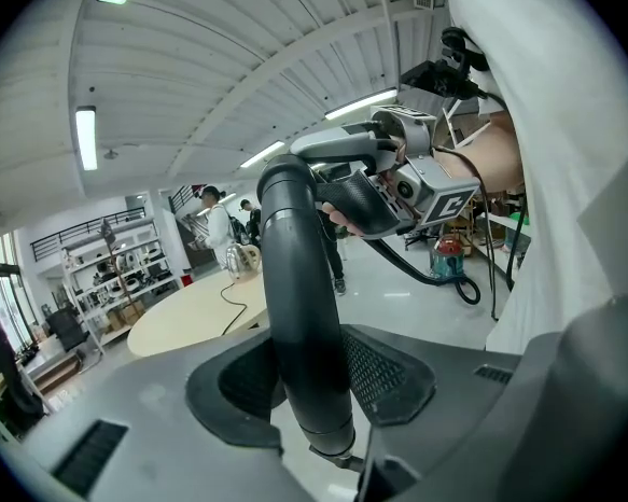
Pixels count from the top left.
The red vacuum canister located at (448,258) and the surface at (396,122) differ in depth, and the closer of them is the surface at (396,122).
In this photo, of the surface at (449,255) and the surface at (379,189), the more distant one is the surface at (449,255).
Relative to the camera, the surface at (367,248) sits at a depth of ten feet.
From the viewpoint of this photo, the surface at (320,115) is nine feet away.
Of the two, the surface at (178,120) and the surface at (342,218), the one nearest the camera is the surface at (342,218).
